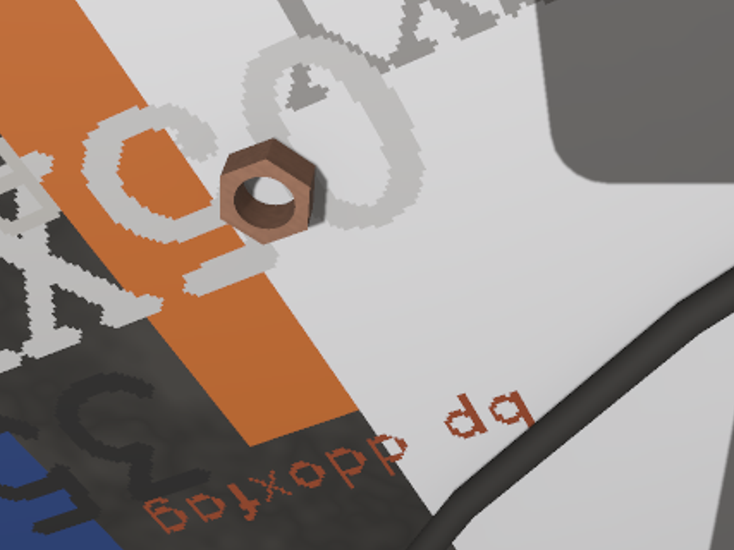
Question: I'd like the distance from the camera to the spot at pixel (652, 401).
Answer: That's 135 mm.

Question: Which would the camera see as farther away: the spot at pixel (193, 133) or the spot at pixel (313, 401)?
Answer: The spot at pixel (313, 401) lies farther out.

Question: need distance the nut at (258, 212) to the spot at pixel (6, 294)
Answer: Best guess: 36 mm.

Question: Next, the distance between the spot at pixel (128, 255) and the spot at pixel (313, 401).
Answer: It comes to 31 mm.

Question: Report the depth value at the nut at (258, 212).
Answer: 121 mm.

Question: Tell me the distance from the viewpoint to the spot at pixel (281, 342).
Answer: It's 134 mm away.

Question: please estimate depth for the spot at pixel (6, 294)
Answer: Approximately 134 mm.

